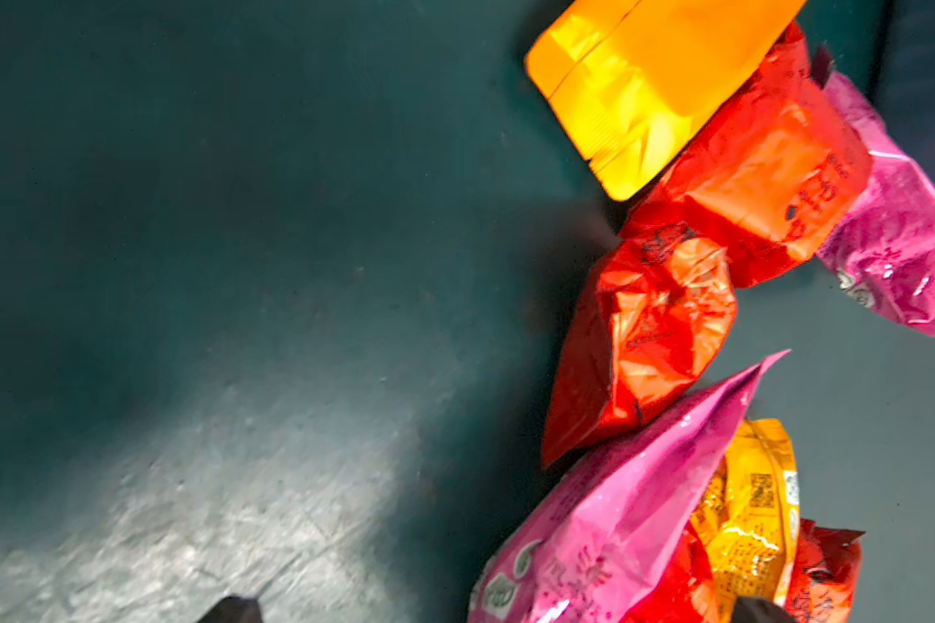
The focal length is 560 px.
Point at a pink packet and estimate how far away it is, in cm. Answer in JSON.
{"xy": [581, 563], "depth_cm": 14.9}
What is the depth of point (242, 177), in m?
0.13
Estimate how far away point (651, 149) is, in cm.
17.4
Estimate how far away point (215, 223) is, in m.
0.13
